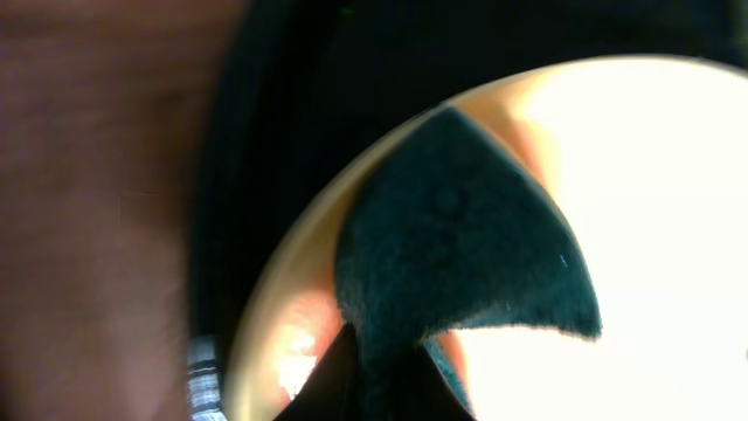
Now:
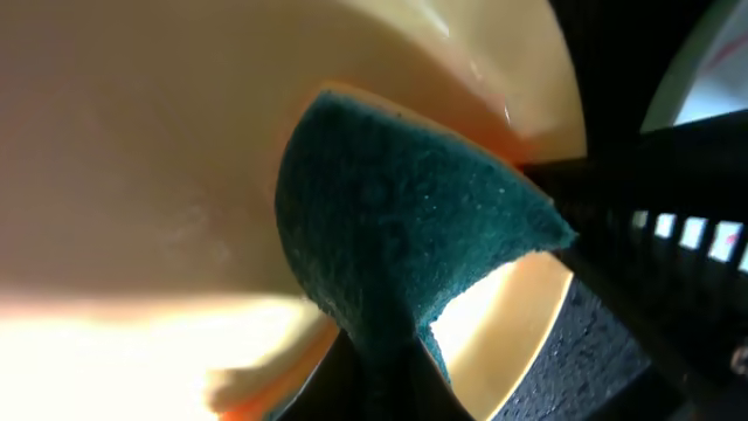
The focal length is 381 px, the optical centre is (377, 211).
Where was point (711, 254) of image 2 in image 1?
out of view
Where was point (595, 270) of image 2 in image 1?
moved
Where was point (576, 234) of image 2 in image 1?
moved
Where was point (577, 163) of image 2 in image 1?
moved
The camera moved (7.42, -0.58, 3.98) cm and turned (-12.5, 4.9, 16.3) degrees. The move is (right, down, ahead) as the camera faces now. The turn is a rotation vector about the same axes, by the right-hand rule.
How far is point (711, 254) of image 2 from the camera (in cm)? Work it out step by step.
Same point in image 1: out of view, so can't triangulate
Estimated depth ≈ 9.1 cm
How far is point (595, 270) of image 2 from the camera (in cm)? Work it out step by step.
Same point in image 1: it moved, so can't triangulate
Estimated depth ≈ 9.2 cm
